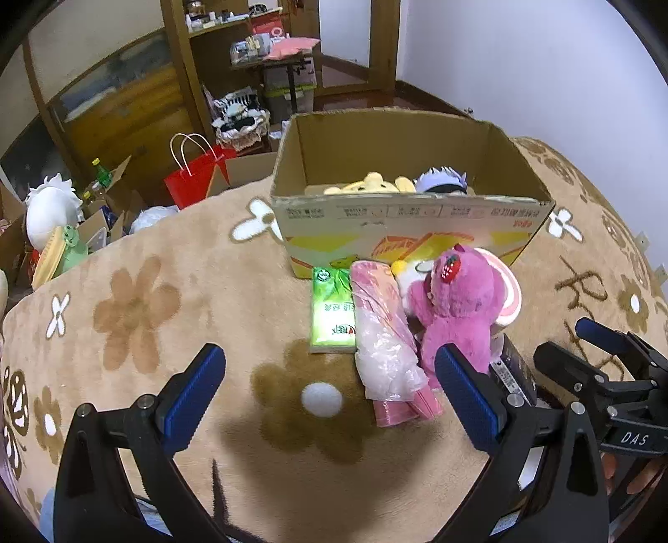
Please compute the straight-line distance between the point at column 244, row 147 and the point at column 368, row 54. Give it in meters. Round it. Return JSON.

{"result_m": 1.36}

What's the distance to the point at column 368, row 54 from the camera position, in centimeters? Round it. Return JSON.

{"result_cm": 141}

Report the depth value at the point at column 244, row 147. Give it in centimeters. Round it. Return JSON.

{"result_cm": 98}

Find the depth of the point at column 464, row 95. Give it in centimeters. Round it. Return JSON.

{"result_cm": 121}

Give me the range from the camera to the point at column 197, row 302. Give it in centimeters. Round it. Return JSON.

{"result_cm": 25}

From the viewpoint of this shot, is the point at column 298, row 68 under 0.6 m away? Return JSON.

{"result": false}

